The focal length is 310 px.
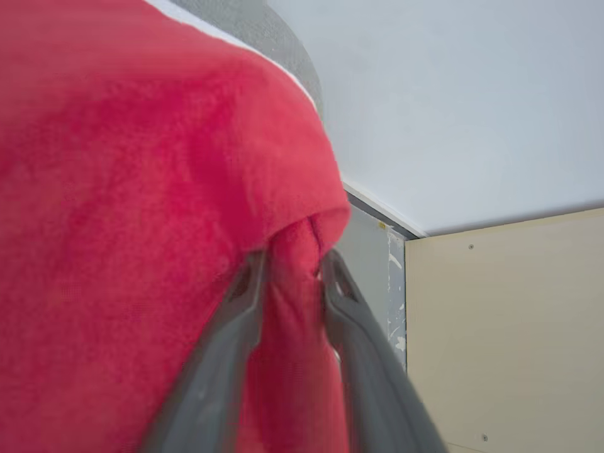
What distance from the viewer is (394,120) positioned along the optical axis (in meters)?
0.570

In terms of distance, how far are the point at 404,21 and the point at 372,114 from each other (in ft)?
0.527

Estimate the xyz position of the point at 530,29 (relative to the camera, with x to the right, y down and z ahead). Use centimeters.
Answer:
(30.0, -25.9, 40.8)

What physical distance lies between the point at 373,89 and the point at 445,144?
0.198 meters

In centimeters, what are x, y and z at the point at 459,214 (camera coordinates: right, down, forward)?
(41.8, -3.1, 81.6)

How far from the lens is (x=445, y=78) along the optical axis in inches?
19.11

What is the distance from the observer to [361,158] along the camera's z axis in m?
0.669

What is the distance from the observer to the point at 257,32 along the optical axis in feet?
0.902

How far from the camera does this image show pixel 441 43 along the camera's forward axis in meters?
0.441

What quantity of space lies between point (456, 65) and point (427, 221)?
1.607 ft

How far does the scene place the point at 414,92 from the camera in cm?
51.4

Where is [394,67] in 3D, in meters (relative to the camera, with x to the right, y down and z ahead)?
(0.139, -0.239, 0.480)

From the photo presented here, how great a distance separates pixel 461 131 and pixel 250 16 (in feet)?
1.484

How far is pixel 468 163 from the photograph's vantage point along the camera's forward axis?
2.124ft

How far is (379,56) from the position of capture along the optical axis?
1.529 ft

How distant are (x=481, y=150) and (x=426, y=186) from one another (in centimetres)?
14.6

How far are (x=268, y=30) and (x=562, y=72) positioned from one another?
44.4cm

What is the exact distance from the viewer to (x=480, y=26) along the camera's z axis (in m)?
0.414
